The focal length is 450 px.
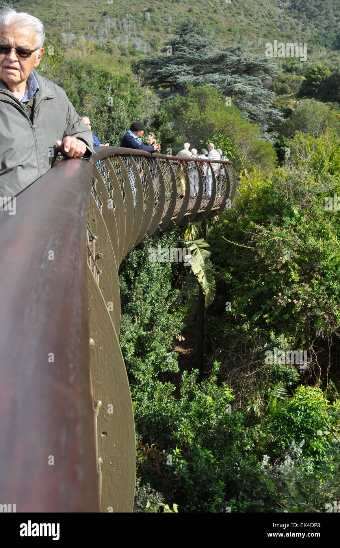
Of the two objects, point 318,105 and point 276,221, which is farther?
point 318,105

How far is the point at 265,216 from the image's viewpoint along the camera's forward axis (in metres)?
14.2

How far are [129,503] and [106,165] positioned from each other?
9.64 ft

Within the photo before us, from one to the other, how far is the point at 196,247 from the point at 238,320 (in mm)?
4313

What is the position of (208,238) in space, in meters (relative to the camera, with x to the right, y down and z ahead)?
(1.39, -1.28, 16.34)

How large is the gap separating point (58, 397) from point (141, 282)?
994 cm

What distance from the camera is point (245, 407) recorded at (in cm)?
1277

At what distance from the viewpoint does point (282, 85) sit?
50406 millimetres

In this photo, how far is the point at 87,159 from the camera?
2.18 meters

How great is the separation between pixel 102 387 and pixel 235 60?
127 feet

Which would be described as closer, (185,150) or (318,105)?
(185,150)

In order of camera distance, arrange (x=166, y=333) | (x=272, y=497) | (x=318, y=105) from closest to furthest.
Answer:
(x=272, y=497)
(x=166, y=333)
(x=318, y=105)

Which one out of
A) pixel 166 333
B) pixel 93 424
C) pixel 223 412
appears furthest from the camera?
pixel 166 333

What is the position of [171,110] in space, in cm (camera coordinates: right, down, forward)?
(7, -997, 2738)

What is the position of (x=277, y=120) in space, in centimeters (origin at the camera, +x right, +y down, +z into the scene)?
(870, -1244, 3634)

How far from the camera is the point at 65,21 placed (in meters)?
58.0

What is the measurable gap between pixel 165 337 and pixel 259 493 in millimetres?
4674

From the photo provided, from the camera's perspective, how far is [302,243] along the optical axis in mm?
12781

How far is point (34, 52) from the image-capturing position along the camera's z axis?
2045 millimetres

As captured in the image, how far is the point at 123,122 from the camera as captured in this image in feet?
67.5

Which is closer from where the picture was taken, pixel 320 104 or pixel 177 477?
pixel 177 477

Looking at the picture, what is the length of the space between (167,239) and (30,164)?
371 inches

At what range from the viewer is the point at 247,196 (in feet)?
49.9
